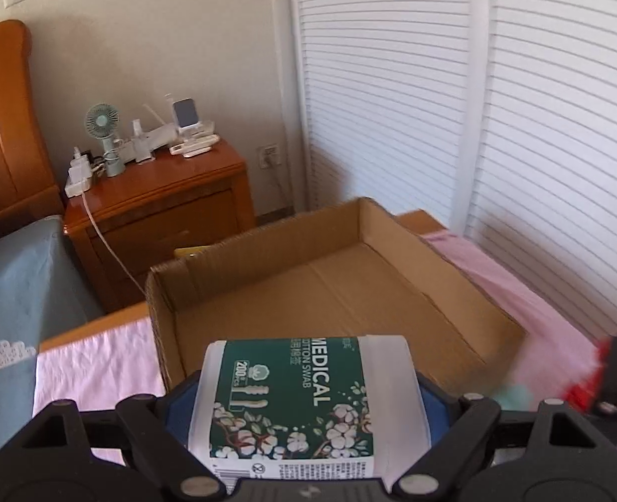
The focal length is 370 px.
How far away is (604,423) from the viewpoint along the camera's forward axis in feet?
0.388

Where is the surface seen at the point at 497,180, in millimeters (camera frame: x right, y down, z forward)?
(326, -128, 580)

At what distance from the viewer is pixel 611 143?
0.356 metres

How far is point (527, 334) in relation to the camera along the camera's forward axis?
0.757 feet

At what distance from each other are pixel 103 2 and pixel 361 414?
1218 mm

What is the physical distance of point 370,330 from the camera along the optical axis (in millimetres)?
332

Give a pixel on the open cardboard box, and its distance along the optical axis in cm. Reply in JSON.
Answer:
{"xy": [413, 298], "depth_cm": 35.7}

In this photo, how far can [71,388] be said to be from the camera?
1.013 feet

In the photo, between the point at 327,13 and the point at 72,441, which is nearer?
the point at 72,441

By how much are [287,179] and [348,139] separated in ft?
1.342

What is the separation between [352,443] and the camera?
0.099 meters

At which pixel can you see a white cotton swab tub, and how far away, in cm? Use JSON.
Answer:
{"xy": [309, 403], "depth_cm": 11.2}

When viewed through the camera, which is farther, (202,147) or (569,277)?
(202,147)

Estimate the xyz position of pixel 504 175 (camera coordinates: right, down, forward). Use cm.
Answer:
(33.0, -13.5, 56.0)

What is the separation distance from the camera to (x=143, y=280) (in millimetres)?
891

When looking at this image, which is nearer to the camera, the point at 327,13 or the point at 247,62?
the point at 327,13

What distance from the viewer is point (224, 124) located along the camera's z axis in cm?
118.9

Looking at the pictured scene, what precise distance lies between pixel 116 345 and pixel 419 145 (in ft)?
2.341

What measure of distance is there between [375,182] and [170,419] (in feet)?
3.189
